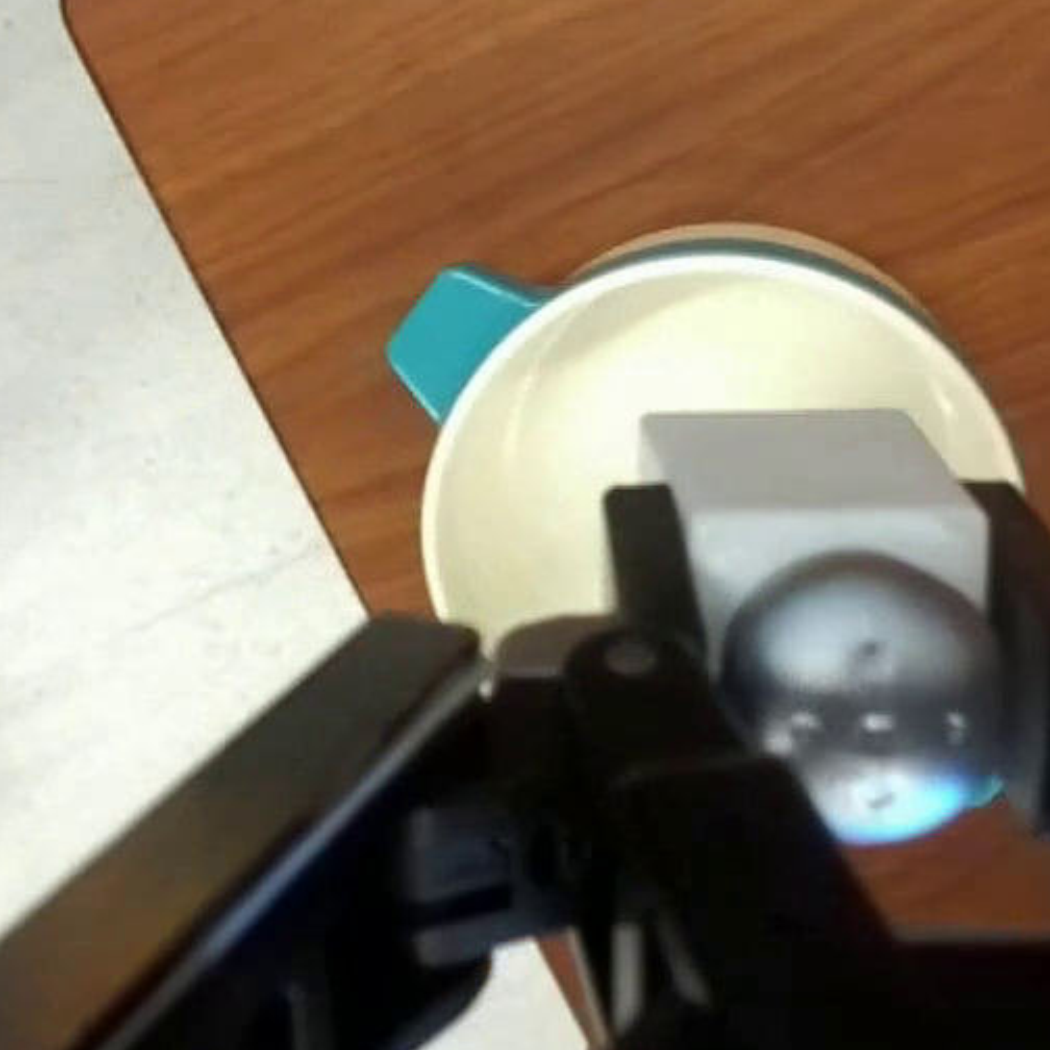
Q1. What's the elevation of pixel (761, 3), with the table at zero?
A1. It's 0.0 cm up.

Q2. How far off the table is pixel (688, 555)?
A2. It's 22.0 cm up.

